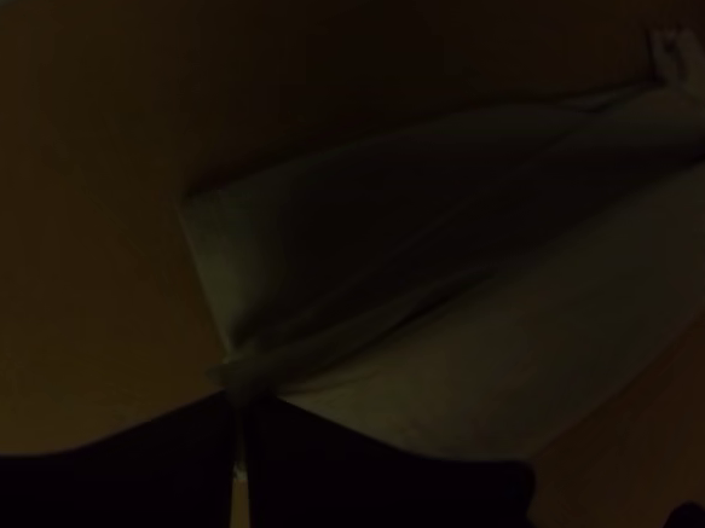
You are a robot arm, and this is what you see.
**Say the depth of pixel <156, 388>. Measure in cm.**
around 17.4 cm

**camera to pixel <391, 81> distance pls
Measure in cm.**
around 21.4 cm

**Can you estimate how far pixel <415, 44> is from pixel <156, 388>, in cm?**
around 23.4 cm

